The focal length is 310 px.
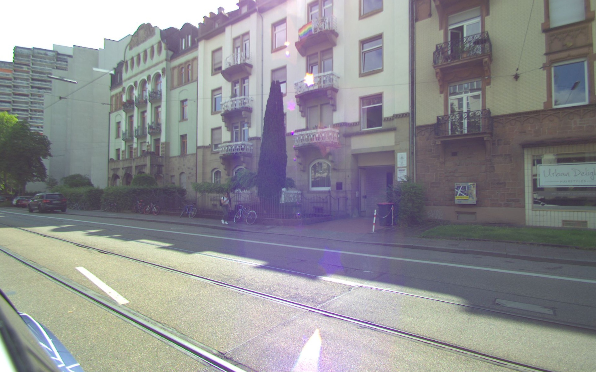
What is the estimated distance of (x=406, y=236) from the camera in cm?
1122

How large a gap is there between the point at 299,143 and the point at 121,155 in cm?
2856

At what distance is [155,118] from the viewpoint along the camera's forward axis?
33.9 m

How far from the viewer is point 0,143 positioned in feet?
151

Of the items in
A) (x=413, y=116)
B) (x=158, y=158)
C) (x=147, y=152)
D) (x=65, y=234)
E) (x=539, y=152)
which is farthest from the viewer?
(x=147, y=152)

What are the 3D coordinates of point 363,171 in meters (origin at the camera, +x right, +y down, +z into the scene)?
(4.64, -0.88, 20.38)

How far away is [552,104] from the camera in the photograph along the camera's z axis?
13457mm

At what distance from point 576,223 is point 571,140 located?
334 centimetres

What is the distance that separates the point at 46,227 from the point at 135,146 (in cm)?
2326

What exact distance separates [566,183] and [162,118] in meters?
32.4

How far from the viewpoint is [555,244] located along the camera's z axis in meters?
8.89

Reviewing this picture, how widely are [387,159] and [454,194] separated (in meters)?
4.32

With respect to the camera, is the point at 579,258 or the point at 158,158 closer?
the point at 579,258

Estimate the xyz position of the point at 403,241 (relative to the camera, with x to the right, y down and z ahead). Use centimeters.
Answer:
(374, 186, 1054)

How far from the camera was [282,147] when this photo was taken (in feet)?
53.7

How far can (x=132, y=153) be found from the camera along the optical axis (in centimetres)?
3862

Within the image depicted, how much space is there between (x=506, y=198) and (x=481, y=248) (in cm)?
704

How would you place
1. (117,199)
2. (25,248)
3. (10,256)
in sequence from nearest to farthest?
(10,256)
(25,248)
(117,199)

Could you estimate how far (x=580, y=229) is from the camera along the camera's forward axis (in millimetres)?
11051

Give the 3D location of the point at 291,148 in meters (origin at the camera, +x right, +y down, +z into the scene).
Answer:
(-0.12, -2.58, 22.34)

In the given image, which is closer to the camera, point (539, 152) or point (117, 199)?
point (539, 152)

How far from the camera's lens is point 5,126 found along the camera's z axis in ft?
178
